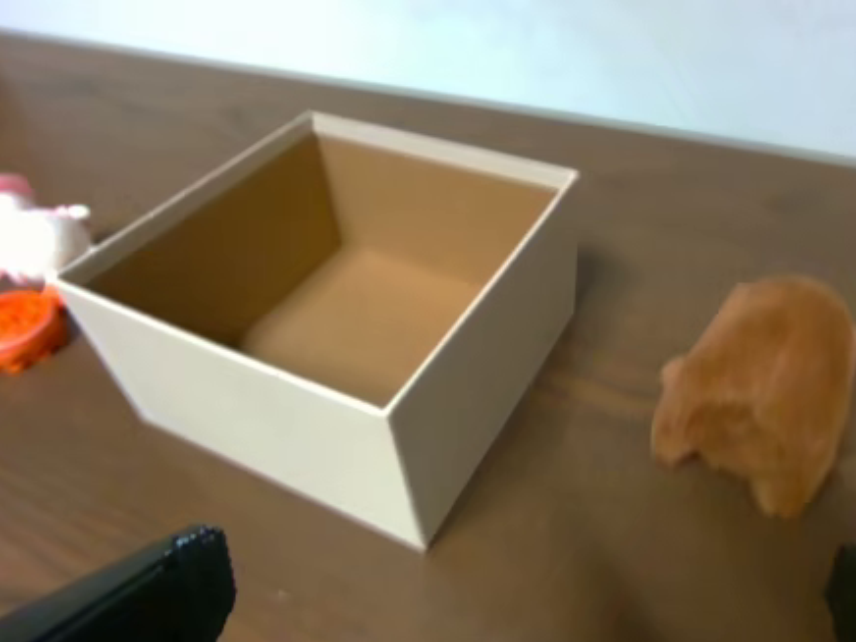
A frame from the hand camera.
Going 0.087 meters along the direction the fingers point: short of the plush seen at column 754, row 403 still?
1: No 2: Yes
Answer: 2
quick check: the plush seen at column 754, row 403 left or right of the tool tip
1: left 2: right
Answer: 2
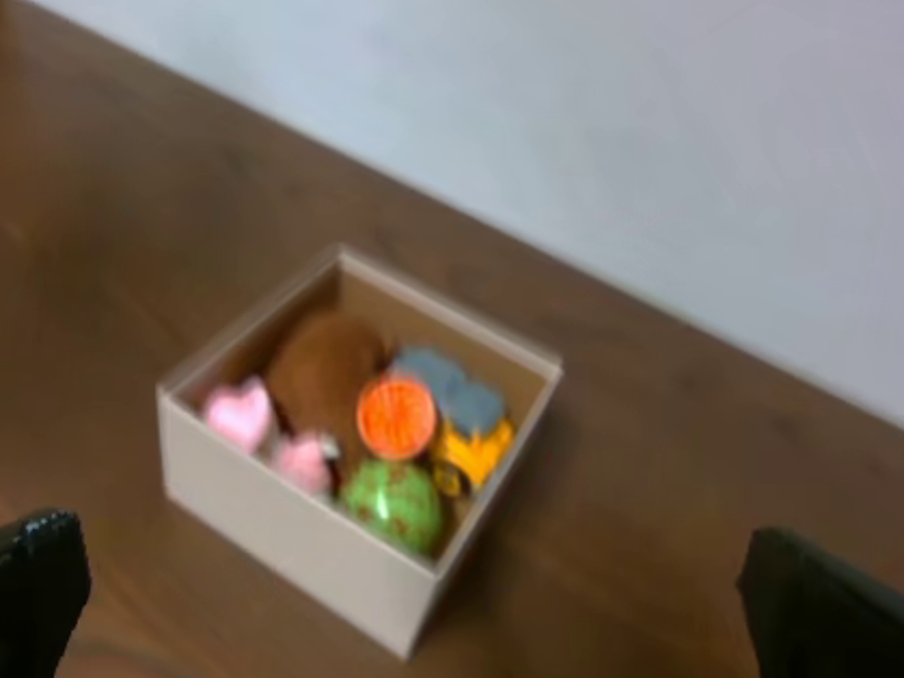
Going 0.1 meters along the direction the fingers point: short of the pink toy seen at column 238, row 415 still?
1: No 2: Yes
Answer: 2
quick check: the pink toy seen at column 238, row 415 left or right of the tool tip
1: left 2: right
Answer: 1
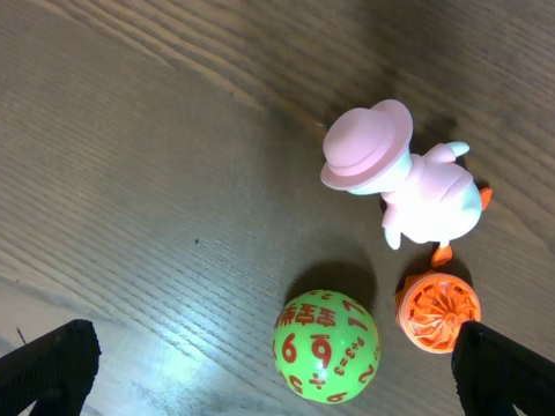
Going 0.06 meters along the direction the fingers point: short of the pink toy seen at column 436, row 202 still?
1: Yes 2: No
Answer: 1
quick check: the pink toy left or right of the tool tip
1: right 2: left
Answer: 1
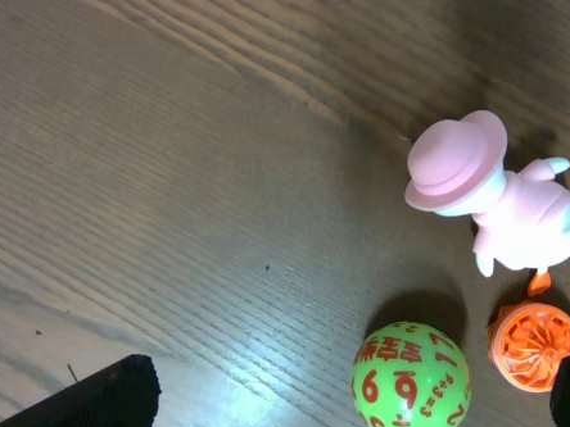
Going 0.2 meters along the direction the fingers point: short of the pink toy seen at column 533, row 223 still?
1: Yes 2: No
Answer: 2
quick check: the pink toy left or right of the tool tip
1: right 2: left
Answer: 1
